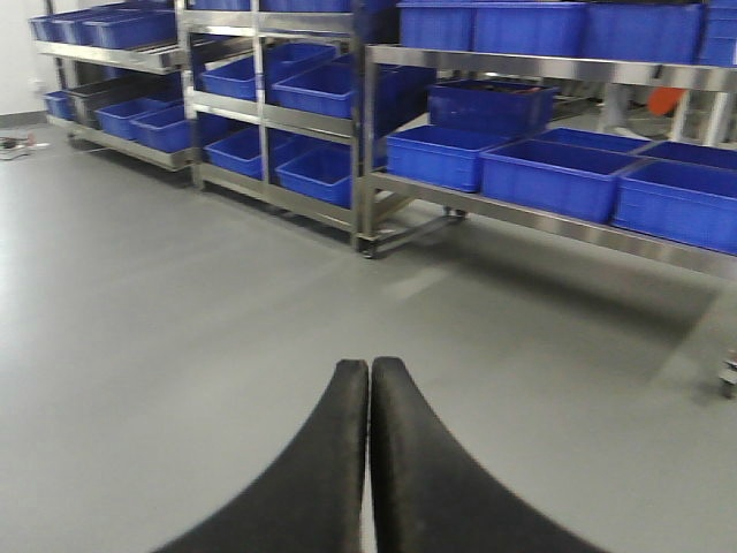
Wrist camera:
**Distance from camera: which is greater, the point at x=98, y=256 or the point at x=509, y=324?**
The point at x=98, y=256.

**Is the point at x=559, y=305 more than 1 meter from where the picture was taken? (Y/N)**
Y.

**From where the camera stands, is the point at x=217, y=479 or the point at x=329, y=137 closer?**
The point at x=217, y=479.

